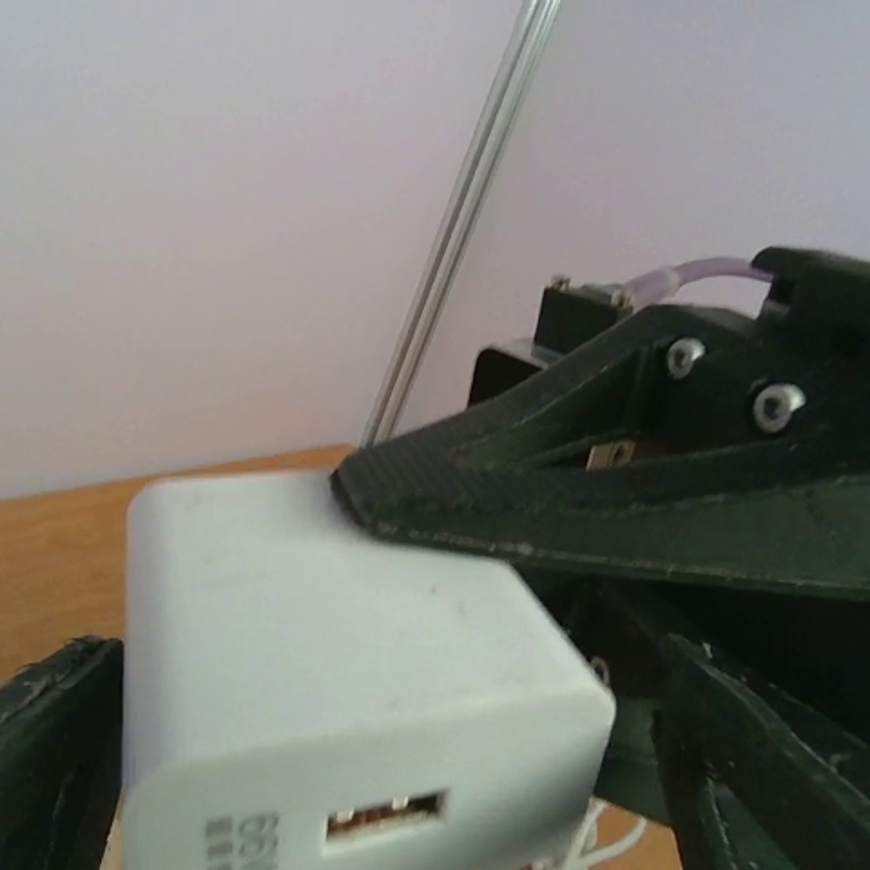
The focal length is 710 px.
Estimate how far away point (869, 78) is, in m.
0.583
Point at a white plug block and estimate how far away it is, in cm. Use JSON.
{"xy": [350, 702], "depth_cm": 6.6}
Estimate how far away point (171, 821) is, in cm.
6.2
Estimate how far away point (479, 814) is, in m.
0.073
